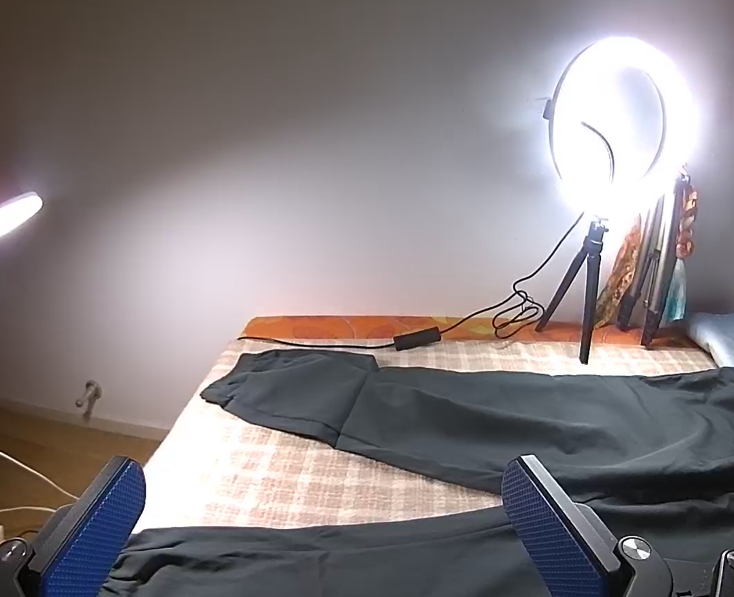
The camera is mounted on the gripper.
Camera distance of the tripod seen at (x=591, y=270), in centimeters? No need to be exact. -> Approx. 57 centimeters.
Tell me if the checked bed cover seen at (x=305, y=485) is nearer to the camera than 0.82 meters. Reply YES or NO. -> YES.
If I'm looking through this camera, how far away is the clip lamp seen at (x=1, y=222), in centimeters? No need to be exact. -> Approx. 28 centimeters.
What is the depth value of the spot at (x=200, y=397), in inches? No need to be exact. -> Approx. 19 inches.
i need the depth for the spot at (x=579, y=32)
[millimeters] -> Approx. 478 millimeters.
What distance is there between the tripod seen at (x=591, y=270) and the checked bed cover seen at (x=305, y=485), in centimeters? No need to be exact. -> Approx. 49 centimeters.
